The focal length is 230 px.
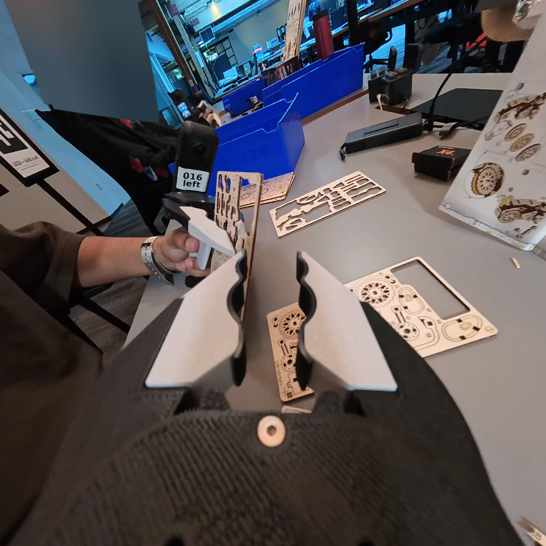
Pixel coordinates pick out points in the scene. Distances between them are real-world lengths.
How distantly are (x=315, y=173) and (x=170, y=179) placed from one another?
78.1 centimetres

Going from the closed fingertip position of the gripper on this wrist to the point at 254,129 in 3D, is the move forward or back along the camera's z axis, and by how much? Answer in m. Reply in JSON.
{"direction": "forward", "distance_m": 0.466}

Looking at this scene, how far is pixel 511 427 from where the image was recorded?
0.130 meters

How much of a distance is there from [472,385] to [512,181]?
169 millimetres

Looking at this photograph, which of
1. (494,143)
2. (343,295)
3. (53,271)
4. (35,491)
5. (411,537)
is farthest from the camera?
(53,271)

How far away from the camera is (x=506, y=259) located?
0.642 ft

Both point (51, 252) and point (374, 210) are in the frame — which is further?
point (51, 252)

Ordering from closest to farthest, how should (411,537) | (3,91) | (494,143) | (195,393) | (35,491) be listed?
1. (411,537)
2. (195,393)
3. (494,143)
4. (35,491)
5. (3,91)

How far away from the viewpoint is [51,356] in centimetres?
30.6

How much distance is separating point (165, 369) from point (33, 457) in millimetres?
327

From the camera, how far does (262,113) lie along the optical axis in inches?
22.93

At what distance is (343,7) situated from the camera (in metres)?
3.985

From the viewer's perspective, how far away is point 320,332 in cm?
7.9

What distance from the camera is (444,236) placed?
23.6cm

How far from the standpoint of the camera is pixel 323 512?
0.040 meters

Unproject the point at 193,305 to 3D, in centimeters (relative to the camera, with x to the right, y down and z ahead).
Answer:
(-3.1, 1.3, 9.0)

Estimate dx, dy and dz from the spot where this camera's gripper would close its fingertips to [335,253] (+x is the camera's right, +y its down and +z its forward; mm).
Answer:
(76, -9, 124)

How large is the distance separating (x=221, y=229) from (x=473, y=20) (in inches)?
114.30

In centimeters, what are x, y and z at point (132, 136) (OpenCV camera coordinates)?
(-54.4, -53.0, 88.8)

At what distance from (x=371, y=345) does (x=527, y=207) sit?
0.717ft

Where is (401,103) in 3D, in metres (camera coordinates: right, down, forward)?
(0.298, -0.394, 0.533)

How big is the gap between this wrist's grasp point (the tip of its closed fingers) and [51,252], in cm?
39.8

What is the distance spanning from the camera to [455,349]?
0.165 m

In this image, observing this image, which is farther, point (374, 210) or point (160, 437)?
point (374, 210)

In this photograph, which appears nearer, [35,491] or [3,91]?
[35,491]

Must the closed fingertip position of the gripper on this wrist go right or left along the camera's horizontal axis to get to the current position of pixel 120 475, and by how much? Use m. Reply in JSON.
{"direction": "left", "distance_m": 0.029}

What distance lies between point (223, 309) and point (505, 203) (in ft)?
0.836
